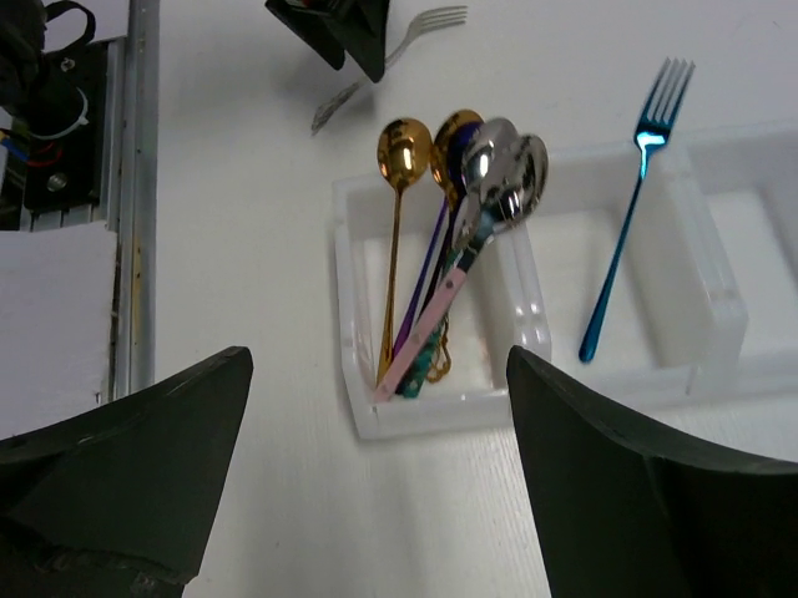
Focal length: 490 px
Question: How far am I from the blue fork, measured at the fingertips? Give it in cm. Digits only.
Answer: 30.3

Question: I need the approach-axis distance from the fingertips to the tray near (x=702, y=320). Give it in cm. Digits only.
Answer: 10.8

Question: Need the left-right offset of the tray near (x=702, y=320) wrt the fingertips. Give it in cm. Digits only. Positive means left.
Answer: -19.9

